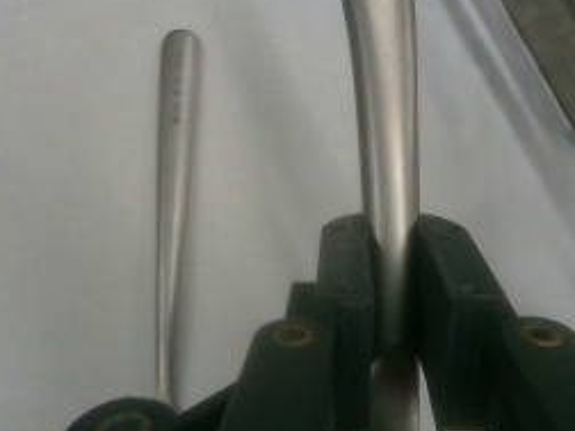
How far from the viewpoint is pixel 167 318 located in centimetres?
16.4

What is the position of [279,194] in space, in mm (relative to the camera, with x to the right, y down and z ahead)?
(-2, -7, 175)

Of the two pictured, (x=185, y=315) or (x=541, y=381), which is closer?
(x=541, y=381)

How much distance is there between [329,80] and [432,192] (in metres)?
0.06

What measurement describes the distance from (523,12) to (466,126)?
5.0cm

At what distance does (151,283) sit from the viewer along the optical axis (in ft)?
0.55

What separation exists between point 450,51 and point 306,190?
81 mm

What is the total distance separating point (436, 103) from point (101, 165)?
122 millimetres

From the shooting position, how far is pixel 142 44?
7.38 inches

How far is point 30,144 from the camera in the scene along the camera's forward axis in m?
0.18

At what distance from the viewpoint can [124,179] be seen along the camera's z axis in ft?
0.58

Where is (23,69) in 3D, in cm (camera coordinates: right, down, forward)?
(-9.1, -5.1, 18.5)

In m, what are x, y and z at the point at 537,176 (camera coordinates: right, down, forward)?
(0.094, -0.015, 0.177)

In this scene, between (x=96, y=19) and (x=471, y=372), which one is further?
(x=96, y=19)

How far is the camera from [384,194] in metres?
0.09

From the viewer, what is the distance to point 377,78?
9.0cm

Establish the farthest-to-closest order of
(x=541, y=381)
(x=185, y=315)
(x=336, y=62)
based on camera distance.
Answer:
(x=336, y=62), (x=185, y=315), (x=541, y=381)

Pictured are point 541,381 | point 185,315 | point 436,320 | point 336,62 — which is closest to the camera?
point 541,381

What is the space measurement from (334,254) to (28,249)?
0.12 m

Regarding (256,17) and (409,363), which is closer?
(409,363)

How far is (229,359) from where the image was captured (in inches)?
6.37

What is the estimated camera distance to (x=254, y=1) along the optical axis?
19.3cm

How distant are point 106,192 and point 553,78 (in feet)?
0.55
